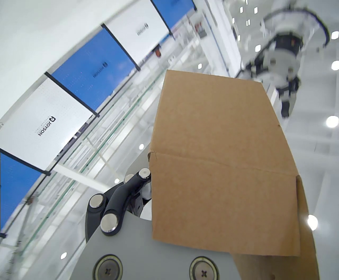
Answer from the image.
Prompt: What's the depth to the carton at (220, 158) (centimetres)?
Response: 6.5

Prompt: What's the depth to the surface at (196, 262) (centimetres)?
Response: 4.7

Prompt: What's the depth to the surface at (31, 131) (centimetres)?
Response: 200.7

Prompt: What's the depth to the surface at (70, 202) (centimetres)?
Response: 371.5

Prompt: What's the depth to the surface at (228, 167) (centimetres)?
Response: 6.3

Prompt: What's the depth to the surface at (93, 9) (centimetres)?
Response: 20.2

